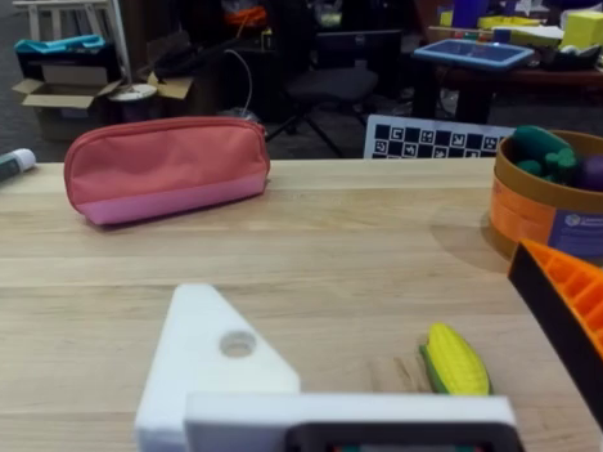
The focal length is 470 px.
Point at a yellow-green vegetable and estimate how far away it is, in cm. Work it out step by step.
Location: (454, 359)
Edges: (430, 382), (474, 349)
Size in pixels = sqrt((474 - 430)^2 + (382 - 349)^2) = 55 px
Real size: about 3.9 cm
Distance = focal length * real size / size in pixels = 470 * 3.9 / 55 = 33.3 cm
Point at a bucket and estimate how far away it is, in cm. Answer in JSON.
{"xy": [570, 200], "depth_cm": 39.9}
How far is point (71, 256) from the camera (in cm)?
48.7
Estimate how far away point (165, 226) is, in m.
0.535
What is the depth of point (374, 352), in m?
0.378
